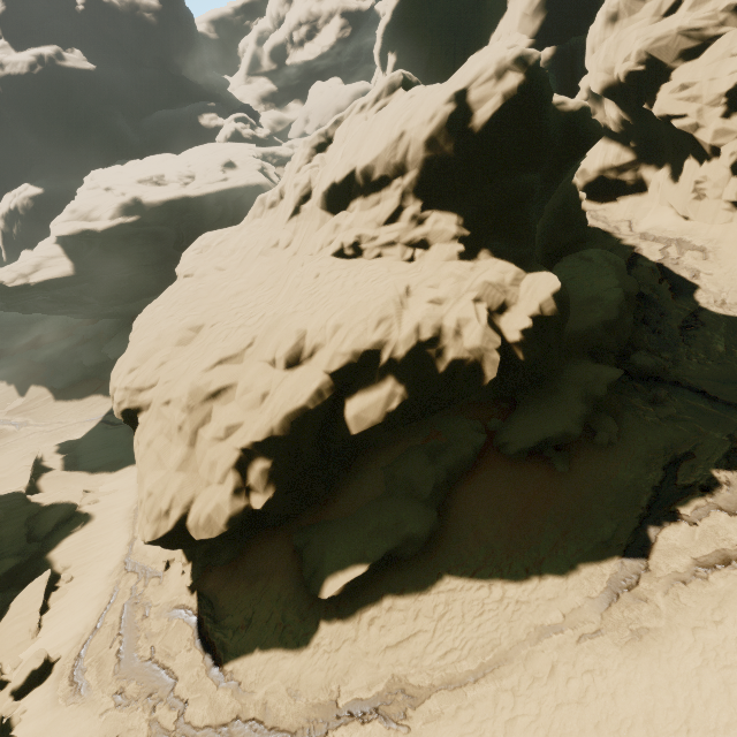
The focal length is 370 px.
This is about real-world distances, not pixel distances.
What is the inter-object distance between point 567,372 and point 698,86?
1679 cm

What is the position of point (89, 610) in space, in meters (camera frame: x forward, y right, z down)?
(17.12, -12.98, 11.27)

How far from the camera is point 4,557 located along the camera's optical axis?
2158 centimetres

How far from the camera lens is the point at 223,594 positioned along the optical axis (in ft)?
42.4

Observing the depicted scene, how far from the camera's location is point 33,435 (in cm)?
4381

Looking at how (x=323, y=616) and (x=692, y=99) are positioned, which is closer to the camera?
(x=323, y=616)

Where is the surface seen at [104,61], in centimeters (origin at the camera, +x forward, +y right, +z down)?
(6412, -4599, -5340)

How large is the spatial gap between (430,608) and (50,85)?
8538 centimetres

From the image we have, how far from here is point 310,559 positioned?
39.0ft

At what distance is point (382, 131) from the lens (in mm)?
14367

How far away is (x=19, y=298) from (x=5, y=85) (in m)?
44.7

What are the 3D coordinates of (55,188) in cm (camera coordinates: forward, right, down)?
(5566, -4722, -2722)

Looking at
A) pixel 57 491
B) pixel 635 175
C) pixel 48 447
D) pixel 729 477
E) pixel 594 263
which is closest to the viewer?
pixel 729 477

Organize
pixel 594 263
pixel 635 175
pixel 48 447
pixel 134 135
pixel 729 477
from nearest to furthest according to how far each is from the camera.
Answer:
pixel 729 477 < pixel 594 263 < pixel 635 175 < pixel 48 447 < pixel 134 135

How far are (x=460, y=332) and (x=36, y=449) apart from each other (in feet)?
133

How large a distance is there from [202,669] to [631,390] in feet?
56.4

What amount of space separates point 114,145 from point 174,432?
69.2m

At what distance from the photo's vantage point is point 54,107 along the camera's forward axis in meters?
57.5

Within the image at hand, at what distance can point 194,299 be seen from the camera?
57.9 ft

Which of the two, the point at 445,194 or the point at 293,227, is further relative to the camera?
the point at 293,227

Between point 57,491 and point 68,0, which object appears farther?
point 68,0

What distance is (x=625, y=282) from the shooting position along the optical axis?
52.8ft

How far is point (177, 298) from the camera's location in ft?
58.7
